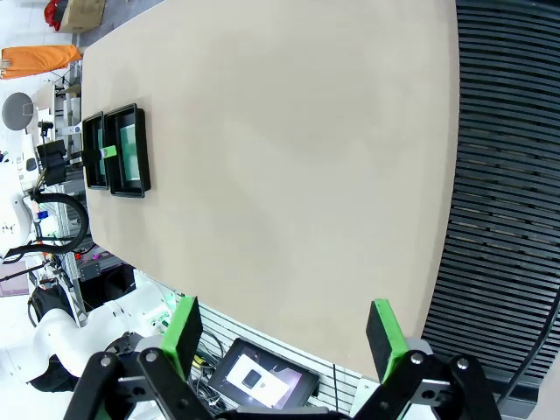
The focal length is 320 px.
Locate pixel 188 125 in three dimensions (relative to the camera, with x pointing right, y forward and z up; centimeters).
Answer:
(-15.4, 49.8, 15.9)

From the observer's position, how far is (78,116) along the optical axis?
1.892 metres

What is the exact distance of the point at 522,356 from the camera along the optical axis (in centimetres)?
25.4

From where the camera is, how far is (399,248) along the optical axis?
0.346 meters

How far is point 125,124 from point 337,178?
1.646 ft

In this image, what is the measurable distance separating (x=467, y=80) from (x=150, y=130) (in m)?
0.541

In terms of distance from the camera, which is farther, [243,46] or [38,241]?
[38,241]

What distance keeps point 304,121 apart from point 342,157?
0.220 ft

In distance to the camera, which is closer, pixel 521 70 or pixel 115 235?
pixel 521 70

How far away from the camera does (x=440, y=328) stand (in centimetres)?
31.3

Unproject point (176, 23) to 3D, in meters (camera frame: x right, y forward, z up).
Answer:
(-0.186, 0.464, 0.353)

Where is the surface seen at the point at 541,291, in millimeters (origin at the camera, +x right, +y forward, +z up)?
(272, 237, -75)

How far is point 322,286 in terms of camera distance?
0.421 meters

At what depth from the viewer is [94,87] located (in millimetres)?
679

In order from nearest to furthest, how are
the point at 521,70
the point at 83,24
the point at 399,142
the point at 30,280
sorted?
the point at 521,70 < the point at 399,142 < the point at 83,24 < the point at 30,280

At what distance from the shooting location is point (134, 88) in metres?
0.571

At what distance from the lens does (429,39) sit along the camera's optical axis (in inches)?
10.52

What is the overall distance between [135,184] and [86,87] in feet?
1.248

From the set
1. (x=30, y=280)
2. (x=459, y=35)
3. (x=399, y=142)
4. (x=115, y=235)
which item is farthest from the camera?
(x=30, y=280)

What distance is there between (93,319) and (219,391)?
42.0 centimetres

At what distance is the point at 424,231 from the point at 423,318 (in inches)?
4.41

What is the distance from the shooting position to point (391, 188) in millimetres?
336

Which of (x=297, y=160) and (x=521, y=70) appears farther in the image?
(x=297, y=160)
